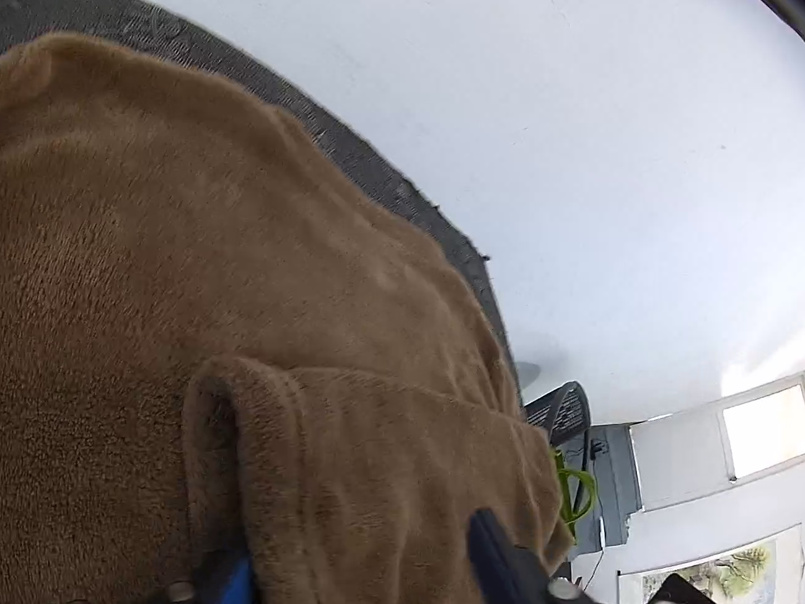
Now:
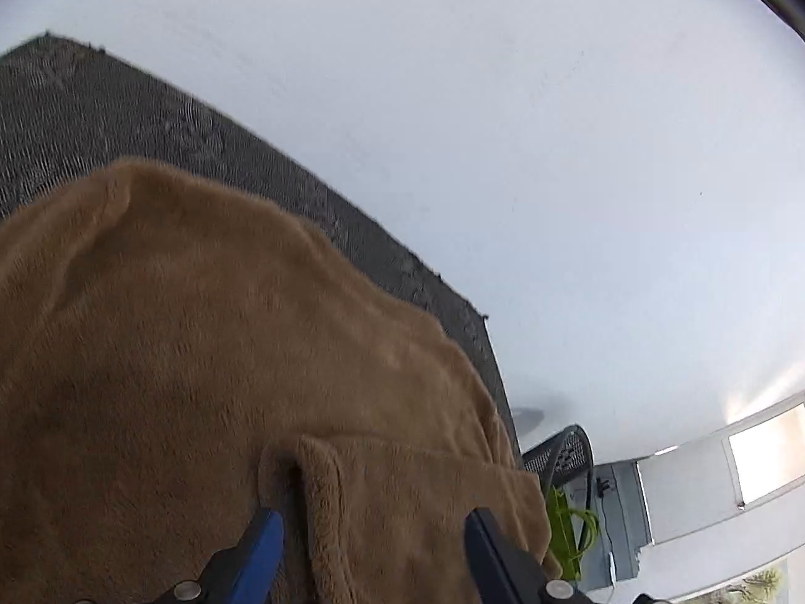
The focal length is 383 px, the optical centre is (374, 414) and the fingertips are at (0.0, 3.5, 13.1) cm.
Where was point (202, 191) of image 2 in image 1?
[146, 66]
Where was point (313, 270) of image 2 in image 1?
[286, 165]
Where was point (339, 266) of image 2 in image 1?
[320, 163]
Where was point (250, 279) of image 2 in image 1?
[199, 166]
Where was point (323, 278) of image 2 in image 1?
[297, 174]
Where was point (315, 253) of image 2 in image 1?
[288, 143]
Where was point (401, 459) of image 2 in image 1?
[395, 400]
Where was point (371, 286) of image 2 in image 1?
[359, 193]
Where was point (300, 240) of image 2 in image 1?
[269, 127]
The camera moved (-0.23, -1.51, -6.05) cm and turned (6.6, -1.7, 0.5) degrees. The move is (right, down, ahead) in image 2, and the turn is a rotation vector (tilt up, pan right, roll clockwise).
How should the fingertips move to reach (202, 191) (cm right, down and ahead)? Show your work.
In image 1: (146, 66)
Lens distortion: too large to triangulate
Estimated depth ≈ 17.7 cm
Right of the camera ≈ -10.0 cm
Down from the camera ≈ -12.9 cm
From the fingertips = (right, down, depth) − fingertips = (-10.0, -12.9, 17.7) − (0.0, 3.5, 13.1) = (-10.0, -16.4, 4.6) cm
Between the fingers? no
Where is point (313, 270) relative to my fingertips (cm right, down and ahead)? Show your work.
In image 1: (286, 165)
Lens distortion: too large to triangulate
Estimated depth ≈ 24.0 cm
Right of the camera ≈ -4.1 cm
Down from the camera ≈ -9.6 cm
From the fingertips = (right, down, depth) − fingertips = (-4.1, -9.6, 24.0) − (0.0, 3.5, 13.1) = (-4.1, -13.1, 10.9) cm
Between the fingers? no
